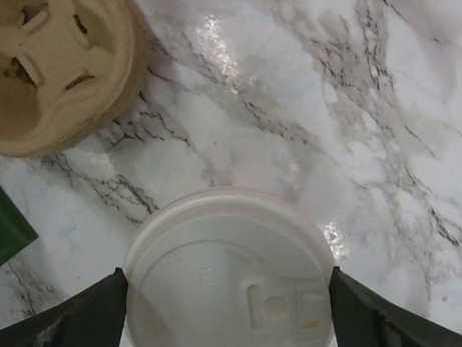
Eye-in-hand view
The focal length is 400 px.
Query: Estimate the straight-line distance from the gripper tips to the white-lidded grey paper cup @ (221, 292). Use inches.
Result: The gap is 0.2 inches.
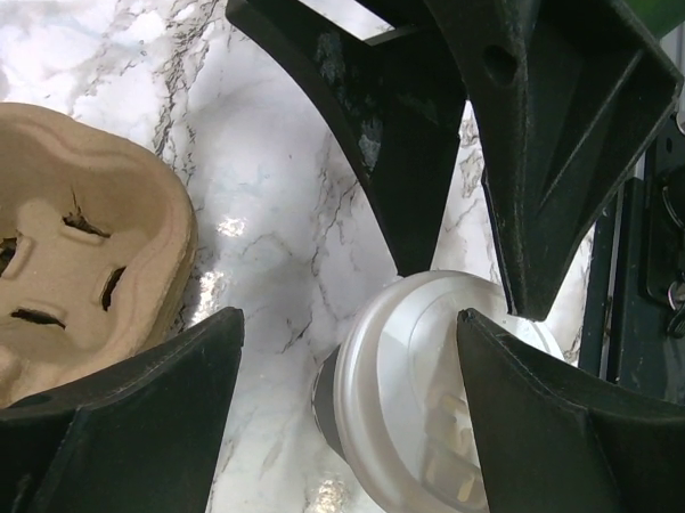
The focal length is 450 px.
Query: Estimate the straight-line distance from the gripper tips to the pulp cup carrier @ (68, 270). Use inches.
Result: The gap is 5.4 inches.
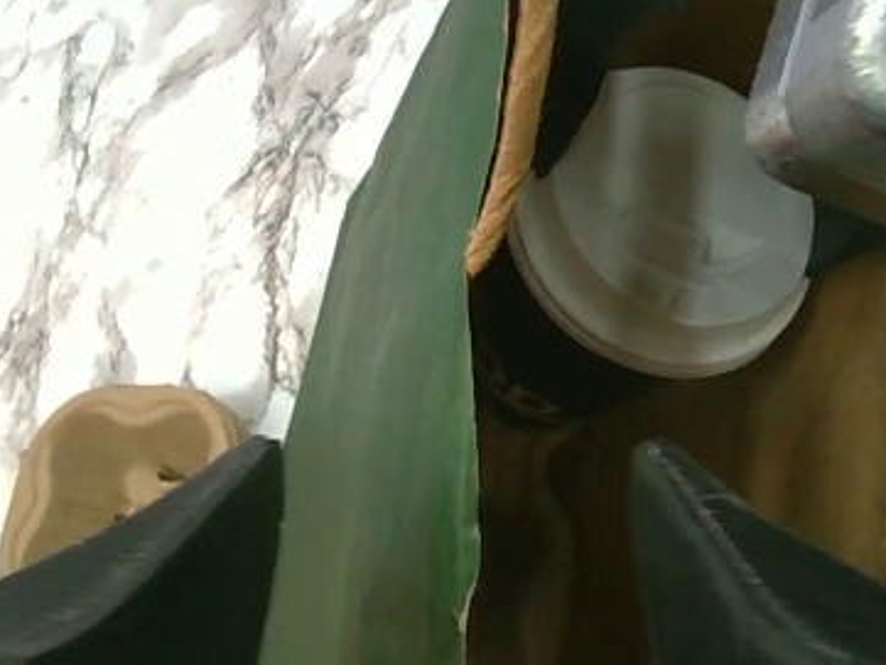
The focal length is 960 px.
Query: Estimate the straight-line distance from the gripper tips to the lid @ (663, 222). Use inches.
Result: The gap is 4.9 inches.
